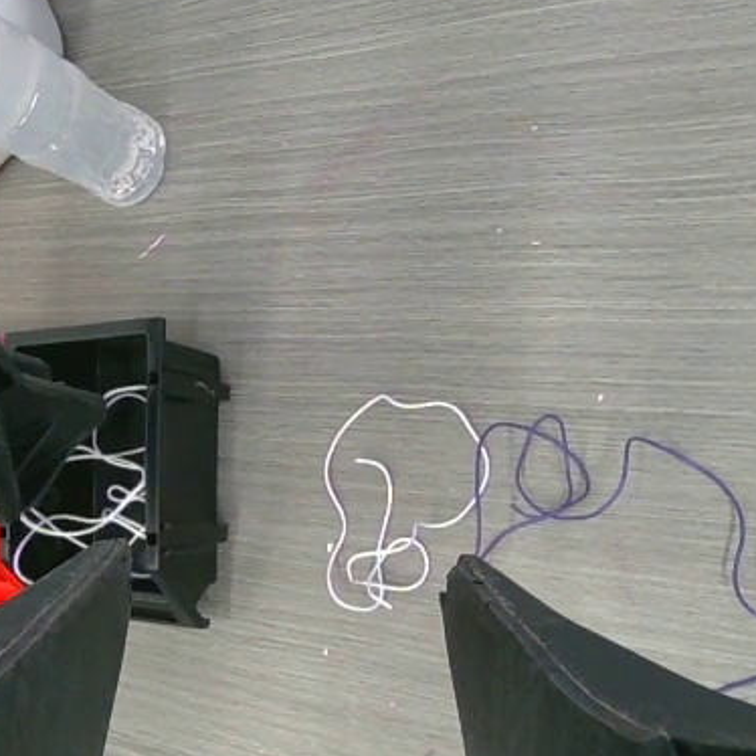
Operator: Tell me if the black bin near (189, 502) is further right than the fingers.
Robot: No.
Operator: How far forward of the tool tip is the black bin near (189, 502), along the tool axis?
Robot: 20.2 centimeters.
